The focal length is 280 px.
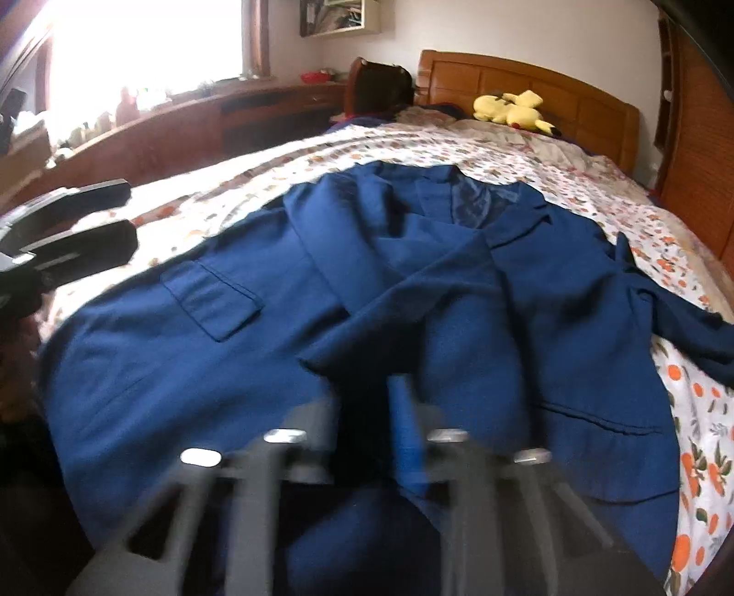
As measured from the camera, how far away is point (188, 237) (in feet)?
1.066

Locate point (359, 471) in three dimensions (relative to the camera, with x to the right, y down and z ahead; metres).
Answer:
(-0.004, 0.069, 0.109)

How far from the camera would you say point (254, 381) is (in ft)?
0.485

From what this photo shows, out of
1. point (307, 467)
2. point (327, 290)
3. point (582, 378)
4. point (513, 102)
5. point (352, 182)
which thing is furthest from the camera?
point (513, 102)

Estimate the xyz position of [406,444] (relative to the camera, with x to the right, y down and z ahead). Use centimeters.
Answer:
(1.1, 3.7, 7.3)

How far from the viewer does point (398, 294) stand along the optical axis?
151 millimetres

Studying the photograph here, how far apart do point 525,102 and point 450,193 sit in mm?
1415

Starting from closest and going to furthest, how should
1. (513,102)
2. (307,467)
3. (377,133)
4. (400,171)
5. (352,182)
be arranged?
(307,467)
(352,182)
(400,171)
(377,133)
(513,102)

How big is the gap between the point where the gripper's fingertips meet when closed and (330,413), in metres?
0.043

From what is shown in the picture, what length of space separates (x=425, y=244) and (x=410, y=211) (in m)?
0.142

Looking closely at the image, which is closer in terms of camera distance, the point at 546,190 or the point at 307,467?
the point at 307,467

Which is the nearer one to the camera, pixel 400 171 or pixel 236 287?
pixel 236 287

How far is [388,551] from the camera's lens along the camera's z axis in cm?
8.0

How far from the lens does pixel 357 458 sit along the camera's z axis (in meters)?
0.113

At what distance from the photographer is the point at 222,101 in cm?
90.8

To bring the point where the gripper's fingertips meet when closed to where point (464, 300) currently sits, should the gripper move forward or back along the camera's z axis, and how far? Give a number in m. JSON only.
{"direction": "forward", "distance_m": 0.029}

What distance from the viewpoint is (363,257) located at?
0.691ft

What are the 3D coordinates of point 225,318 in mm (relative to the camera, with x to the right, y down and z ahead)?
(-108, 5, 195)

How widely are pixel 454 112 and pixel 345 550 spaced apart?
1846 millimetres

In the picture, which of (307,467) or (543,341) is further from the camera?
(543,341)

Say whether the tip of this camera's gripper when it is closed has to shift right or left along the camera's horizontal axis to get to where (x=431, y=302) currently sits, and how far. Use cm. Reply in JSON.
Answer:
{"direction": "right", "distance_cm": 3.5}

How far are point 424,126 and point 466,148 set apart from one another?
0.506 m

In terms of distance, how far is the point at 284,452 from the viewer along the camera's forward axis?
0.067 metres

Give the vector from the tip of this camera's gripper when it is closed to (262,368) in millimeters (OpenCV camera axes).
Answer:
(-63, -3, 27)

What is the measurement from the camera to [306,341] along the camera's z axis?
0.572 ft

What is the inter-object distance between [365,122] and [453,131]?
0.424m

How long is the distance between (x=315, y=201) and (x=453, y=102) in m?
1.704
